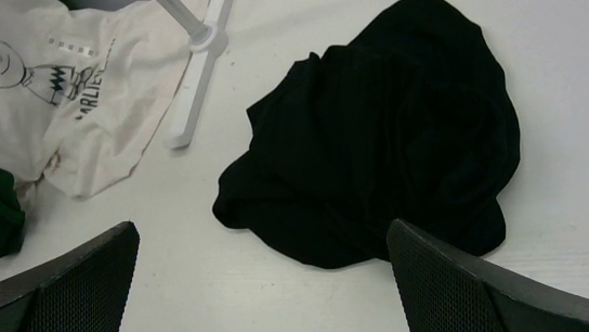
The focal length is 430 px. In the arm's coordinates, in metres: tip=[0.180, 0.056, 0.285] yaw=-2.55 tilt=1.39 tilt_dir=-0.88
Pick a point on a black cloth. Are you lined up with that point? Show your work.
Black cloth: at (382, 130)
Going straight down, the gripper lands at: (423, 321)
Gap right in the image ≈ 0.005 m (measured parallel to the ground, though from here the point appears left of the landing spot)
Gap up in the image ≈ 0.147 m
Image right, in the arm's axes = (cos(yaw), sin(yaw)) = (cos(-2.55), sin(-2.55)) = (-0.830, -0.558)
Image up, in the arm's axes = (-sin(yaw), cos(yaw)) = (0.558, -0.830)
Move = gap right × image right + gap up × image up = 0.005 × (-0.830, -0.558) + 0.147 × (0.558, -0.830) = (0.078, -0.125) m
Target = tip + move = (0.180, 0.056) + (0.078, -0.125) = (0.258, -0.069) m
Length of the move = √(0.078² + (-0.125)²) = 0.147 m
Lined up (within 0.02 m)? 0.147 ≥ 0.02, so no
